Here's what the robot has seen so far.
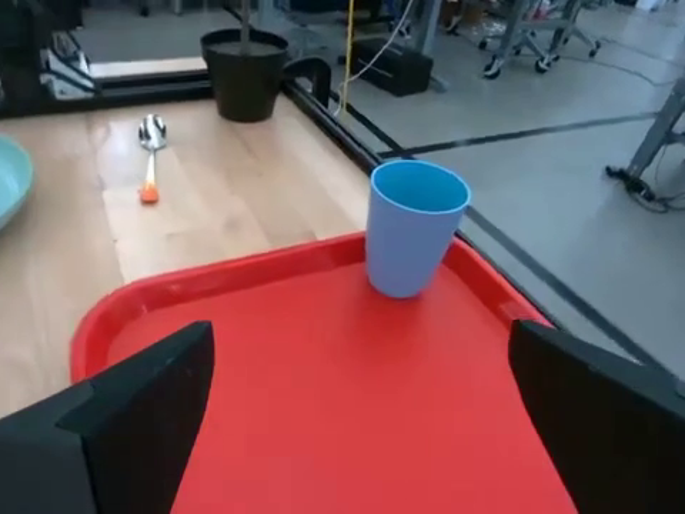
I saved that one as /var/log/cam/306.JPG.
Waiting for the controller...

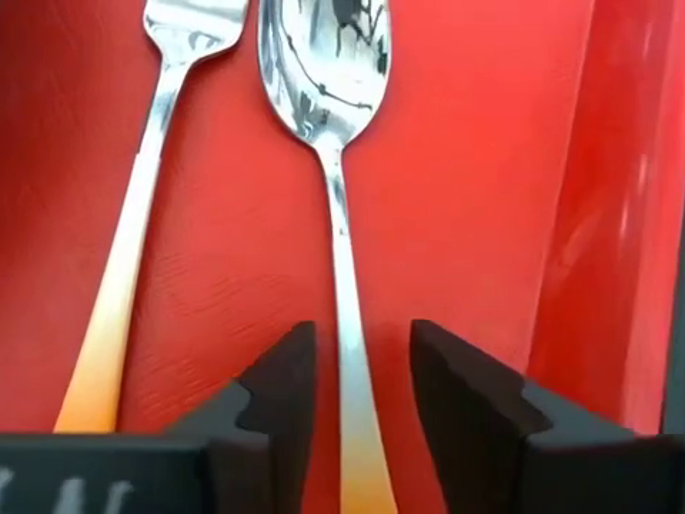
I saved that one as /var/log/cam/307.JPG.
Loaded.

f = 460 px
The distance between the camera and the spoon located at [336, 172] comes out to 11.6 centimeters.
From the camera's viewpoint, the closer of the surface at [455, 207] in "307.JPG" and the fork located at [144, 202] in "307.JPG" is the fork located at [144, 202] in "307.JPG".
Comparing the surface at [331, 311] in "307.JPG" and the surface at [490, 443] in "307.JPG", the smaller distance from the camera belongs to the surface at [490, 443] in "307.JPG".
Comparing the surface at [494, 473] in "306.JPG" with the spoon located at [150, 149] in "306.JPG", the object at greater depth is the spoon located at [150, 149] in "306.JPG".
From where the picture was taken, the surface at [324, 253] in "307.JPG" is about 11.3 centimeters away.
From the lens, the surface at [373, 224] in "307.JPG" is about 11.8 centimeters away.
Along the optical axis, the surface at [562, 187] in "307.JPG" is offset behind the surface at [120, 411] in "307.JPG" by 3.6 centimeters.
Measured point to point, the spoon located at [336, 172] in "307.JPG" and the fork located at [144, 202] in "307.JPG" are 4.6 centimeters apart.
